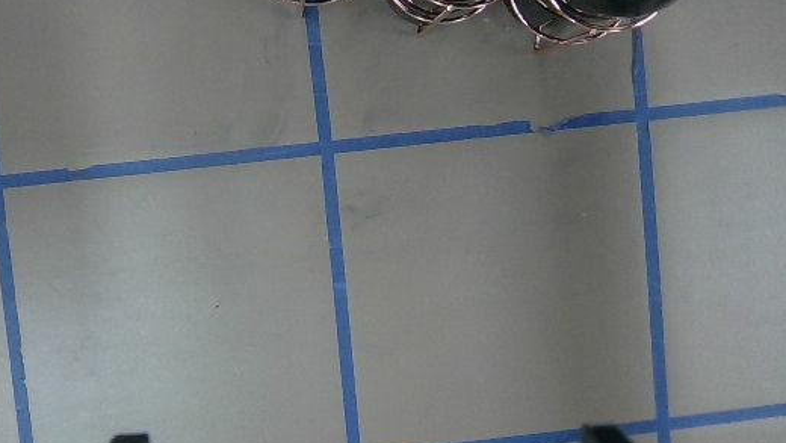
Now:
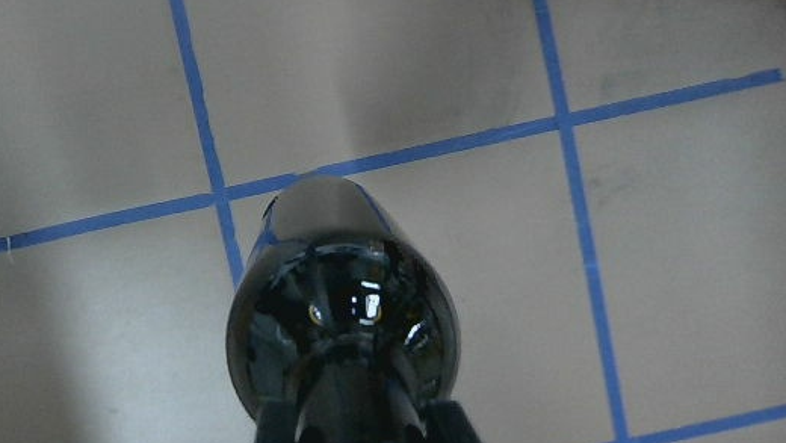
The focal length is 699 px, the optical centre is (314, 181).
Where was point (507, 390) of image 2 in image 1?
[252, 398]
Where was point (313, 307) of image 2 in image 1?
moved
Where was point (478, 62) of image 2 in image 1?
[251, 84]
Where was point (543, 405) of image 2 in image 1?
[285, 416]
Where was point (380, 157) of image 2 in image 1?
[150, 163]
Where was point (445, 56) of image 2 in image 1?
[220, 75]
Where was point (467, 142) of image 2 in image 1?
[235, 158]
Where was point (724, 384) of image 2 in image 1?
[458, 412]
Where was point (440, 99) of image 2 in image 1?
[213, 114]
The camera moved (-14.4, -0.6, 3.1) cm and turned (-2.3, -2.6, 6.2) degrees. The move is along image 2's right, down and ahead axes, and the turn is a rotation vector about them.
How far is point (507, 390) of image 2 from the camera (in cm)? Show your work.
Same point in image 1: (252, 398)
Lens distortion: small
Corrected for the turn = (252, 398) rotated by (2.3, 2.6, -6.2) degrees = (306, 371)
Shift in x = 306 - 507 = -201 px
Pixels from centre = 306 - 314 = -8 px
Depth = (focal length × move right - pixels from centre × move ahead) / shift = (699 × (-14.4) - (-8) × 3.1) / (-201) = (-10065.6 - (-24.8)) / (-201) = -10040.8 / (-201) = 50.0 cm
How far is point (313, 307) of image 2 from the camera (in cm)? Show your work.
Same point in image 1: it moved, so can't triangulate
Depth ≈ 19.0 cm
